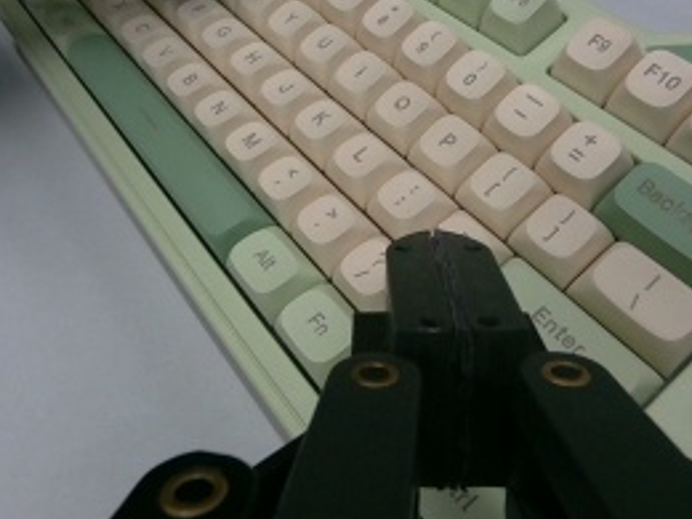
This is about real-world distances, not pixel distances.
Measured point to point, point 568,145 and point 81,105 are 16 cm apart.
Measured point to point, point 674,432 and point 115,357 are 15 cm apart.
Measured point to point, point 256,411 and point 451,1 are 13 cm apart.
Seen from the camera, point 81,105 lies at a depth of 20 cm.
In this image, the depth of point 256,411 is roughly 16 cm.
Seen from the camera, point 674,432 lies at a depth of 11 cm.
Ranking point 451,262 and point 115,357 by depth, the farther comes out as point 115,357.
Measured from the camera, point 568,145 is 14 cm away.
